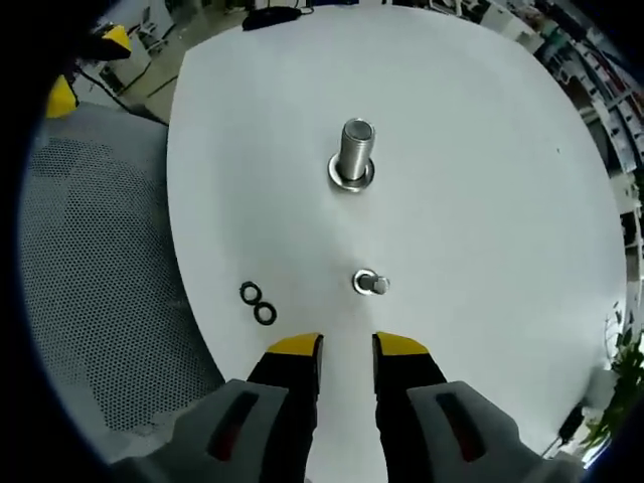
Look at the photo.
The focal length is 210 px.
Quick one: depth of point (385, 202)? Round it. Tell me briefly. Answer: About 18 cm from the camera.
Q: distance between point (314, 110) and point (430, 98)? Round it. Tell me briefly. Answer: About 15 cm, straight-line.
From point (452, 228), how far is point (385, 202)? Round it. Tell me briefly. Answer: It's about 7 cm.
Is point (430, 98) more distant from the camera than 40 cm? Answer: No
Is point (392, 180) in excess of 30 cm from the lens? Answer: No
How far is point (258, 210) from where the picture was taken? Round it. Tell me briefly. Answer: Its depth is about 17 cm.
